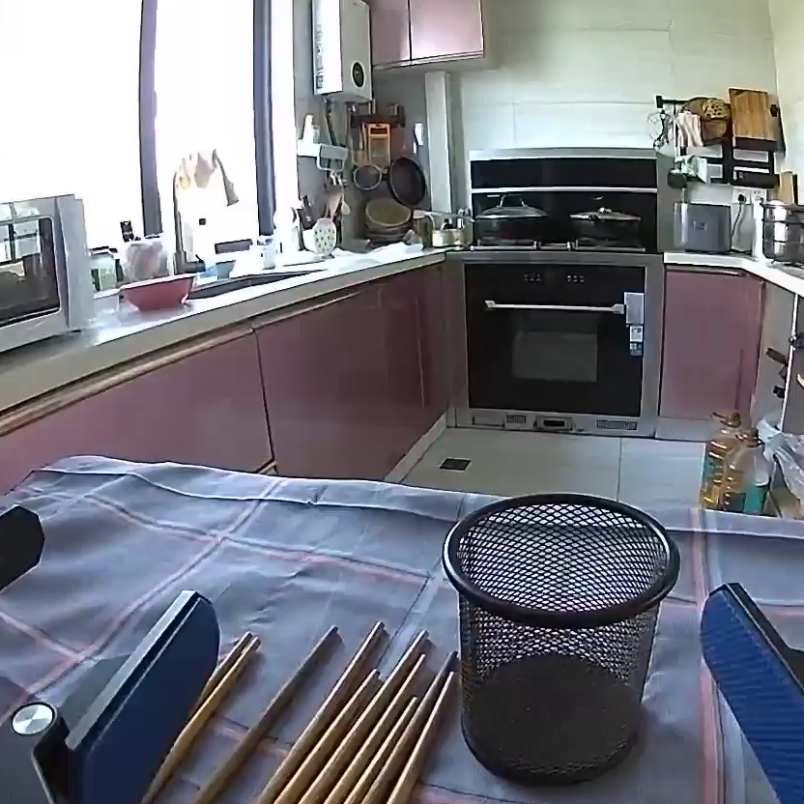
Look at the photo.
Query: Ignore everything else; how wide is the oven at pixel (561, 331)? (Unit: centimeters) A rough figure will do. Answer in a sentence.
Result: The real-world width of the oven at pixel (561, 331) is close to 86 centimeters.
